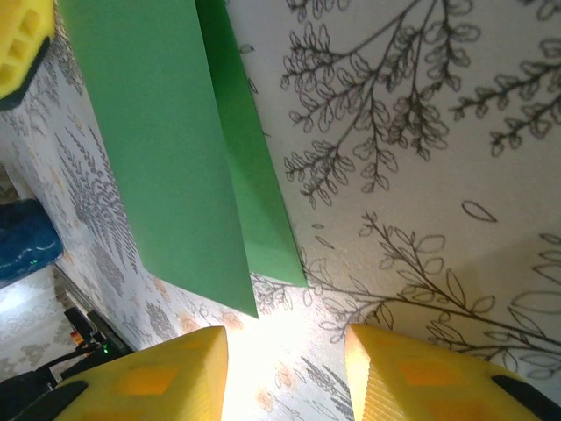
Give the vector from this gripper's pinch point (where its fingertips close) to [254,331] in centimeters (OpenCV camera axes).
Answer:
(-1.3, 1.3, 4.4)

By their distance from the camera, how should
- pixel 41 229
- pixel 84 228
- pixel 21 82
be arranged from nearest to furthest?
pixel 21 82, pixel 84 228, pixel 41 229

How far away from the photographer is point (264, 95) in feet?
0.260

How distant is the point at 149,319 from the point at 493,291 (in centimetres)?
25.3

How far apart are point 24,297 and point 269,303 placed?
0.687m

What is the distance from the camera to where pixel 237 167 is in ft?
0.321

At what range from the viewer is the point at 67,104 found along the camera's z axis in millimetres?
181

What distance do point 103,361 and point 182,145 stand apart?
0.398 m

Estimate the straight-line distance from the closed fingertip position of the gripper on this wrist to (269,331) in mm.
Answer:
37

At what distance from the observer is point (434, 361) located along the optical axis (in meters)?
0.069

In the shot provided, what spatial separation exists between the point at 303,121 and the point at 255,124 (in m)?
0.016

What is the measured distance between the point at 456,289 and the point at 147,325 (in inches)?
10.41

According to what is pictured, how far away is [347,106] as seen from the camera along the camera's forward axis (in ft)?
0.215

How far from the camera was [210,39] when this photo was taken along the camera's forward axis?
8.3 centimetres

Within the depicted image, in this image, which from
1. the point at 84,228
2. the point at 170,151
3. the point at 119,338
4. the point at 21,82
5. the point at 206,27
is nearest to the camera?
the point at 206,27

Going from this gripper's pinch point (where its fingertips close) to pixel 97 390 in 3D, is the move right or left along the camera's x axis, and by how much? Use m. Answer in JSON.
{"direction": "left", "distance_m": 0.034}

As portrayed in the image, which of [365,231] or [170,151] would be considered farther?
[170,151]

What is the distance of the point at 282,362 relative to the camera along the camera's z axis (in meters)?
0.132

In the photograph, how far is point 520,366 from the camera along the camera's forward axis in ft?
0.207

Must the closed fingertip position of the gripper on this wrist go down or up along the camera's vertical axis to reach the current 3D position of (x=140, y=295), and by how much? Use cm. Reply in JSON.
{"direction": "down", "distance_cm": 2.5}

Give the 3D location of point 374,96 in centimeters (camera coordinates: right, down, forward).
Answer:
(1.6, -2.0, 6.1)

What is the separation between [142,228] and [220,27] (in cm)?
11.2

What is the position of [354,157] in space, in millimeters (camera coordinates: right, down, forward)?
(14, -11, 69)

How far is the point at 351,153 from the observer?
6.9cm

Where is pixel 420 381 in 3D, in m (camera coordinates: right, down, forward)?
(0.026, 0.032, 0.064)

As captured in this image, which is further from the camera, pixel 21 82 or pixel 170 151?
pixel 21 82

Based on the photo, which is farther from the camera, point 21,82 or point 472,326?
point 21,82
